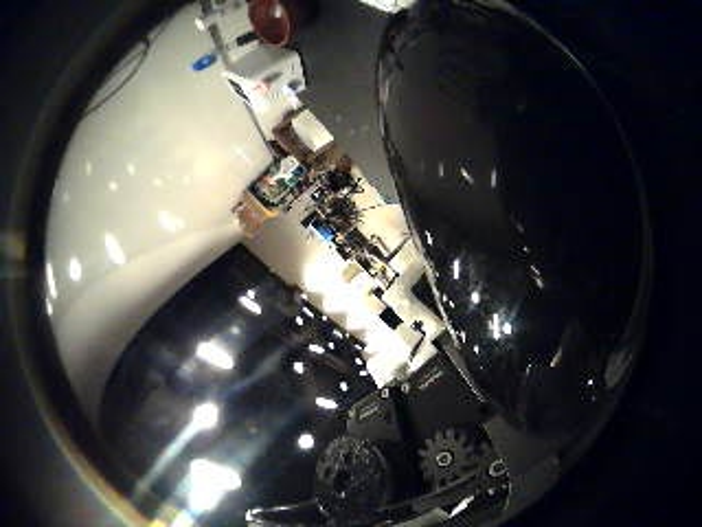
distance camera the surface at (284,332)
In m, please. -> 4.16
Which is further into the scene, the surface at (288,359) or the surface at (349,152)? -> surface at (288,359)
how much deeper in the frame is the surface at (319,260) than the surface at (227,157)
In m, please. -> 4.64
